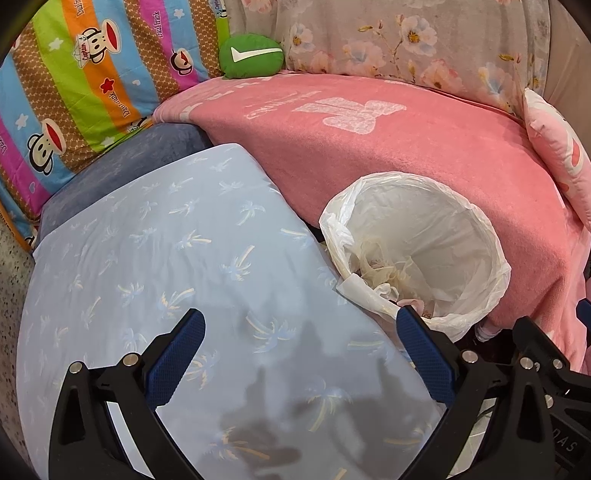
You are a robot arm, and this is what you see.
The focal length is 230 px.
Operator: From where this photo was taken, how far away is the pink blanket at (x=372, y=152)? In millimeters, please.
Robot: 366 mm
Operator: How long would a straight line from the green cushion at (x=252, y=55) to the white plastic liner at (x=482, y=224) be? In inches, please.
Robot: 49.2 in
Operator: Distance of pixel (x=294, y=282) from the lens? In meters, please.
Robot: 0.247 m
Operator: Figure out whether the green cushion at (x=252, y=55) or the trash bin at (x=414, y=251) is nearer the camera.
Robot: the trash bin
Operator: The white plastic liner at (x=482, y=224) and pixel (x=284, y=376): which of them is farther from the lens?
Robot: the white plastic liner at (x=482, y=224)
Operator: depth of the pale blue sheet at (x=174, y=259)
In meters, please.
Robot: 0.285 m
